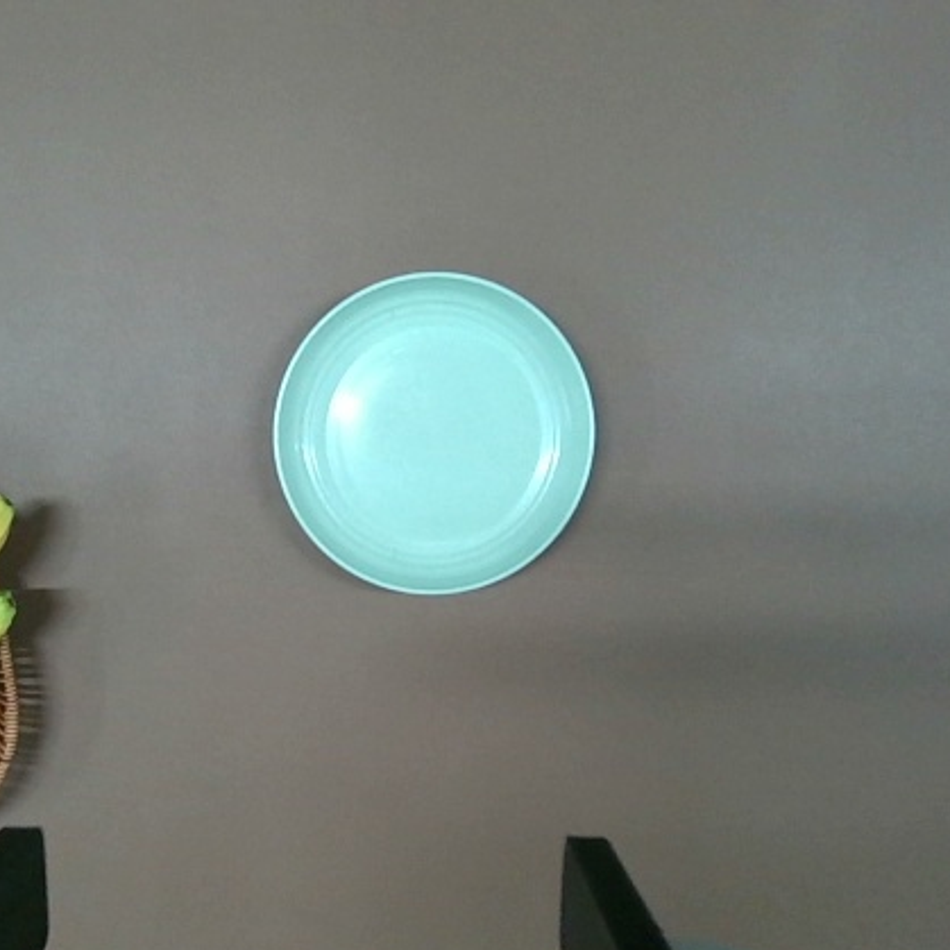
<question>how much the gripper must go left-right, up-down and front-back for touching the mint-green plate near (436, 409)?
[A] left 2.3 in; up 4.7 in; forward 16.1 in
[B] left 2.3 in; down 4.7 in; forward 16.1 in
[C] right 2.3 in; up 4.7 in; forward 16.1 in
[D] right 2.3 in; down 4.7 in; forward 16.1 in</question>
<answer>[C] right 2.3 in; up 4.7 in; forward 16.1 in</answer>
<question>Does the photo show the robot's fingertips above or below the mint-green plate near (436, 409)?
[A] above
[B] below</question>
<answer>[B] below</answer>
